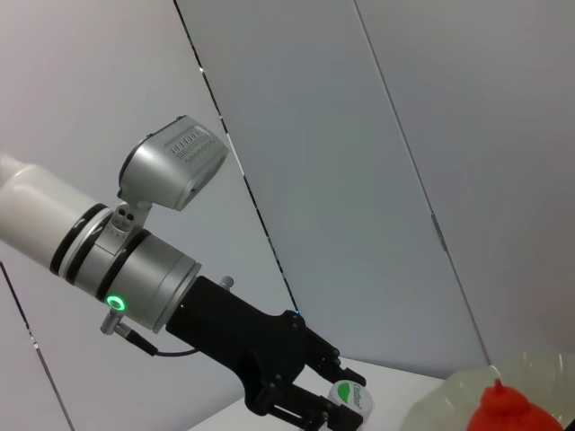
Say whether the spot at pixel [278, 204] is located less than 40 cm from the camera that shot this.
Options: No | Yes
No
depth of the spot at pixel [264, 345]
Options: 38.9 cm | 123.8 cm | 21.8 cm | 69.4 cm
38.9 cm
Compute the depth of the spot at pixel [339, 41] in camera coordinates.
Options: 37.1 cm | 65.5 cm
65.5 cm
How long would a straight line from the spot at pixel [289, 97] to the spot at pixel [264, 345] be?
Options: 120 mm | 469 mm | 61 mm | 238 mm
469 mm
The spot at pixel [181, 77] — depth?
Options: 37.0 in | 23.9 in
37.0 in
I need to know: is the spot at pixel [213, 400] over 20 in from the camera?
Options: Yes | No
Yes
